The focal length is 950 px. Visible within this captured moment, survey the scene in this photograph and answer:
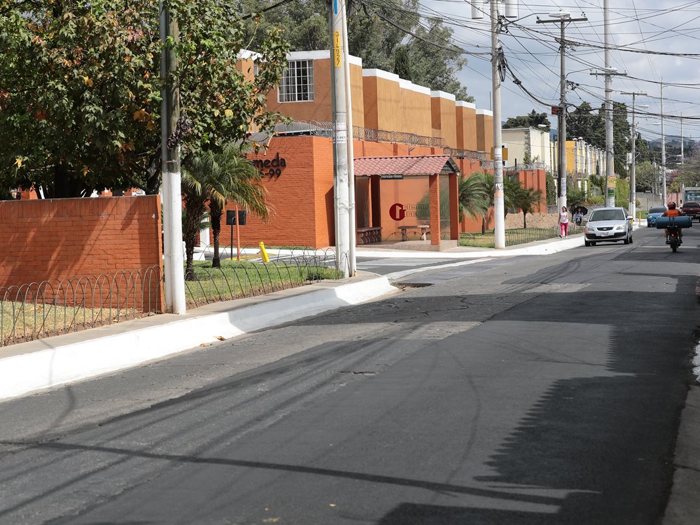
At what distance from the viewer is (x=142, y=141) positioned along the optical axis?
62.7ft

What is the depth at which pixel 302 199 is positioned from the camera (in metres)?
42.1

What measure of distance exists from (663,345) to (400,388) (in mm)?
4660

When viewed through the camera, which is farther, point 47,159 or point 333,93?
point 333,93

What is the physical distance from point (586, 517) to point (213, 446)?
318cm

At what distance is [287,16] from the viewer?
7847 cm

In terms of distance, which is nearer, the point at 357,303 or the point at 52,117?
the point at 52,117

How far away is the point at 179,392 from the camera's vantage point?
10.4 m

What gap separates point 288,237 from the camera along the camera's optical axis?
42643 millimetres

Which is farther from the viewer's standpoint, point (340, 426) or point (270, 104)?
point (270, 104)

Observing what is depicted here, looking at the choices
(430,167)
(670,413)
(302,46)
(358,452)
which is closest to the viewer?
(358,452)

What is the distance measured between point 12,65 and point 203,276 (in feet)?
25.9

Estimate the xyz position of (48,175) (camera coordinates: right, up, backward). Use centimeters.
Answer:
(-672, 194, -2117)

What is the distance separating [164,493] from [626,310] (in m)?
11.9

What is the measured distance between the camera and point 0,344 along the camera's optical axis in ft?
42.9

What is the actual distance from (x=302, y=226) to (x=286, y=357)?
29.8m

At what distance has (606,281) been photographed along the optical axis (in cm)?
2247

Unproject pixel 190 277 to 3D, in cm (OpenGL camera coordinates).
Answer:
(-385, -37, -2295)

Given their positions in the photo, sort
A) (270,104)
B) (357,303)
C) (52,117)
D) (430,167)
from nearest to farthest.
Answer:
1. (52,117)
2. (357,303)
3. (430,167)
4. (270,104)

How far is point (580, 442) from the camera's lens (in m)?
7.59

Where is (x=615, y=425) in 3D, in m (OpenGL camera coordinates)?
(2.28, -1.40, -8.18)

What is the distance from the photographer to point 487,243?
47.7 metres

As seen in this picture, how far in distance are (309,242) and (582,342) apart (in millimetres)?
29786
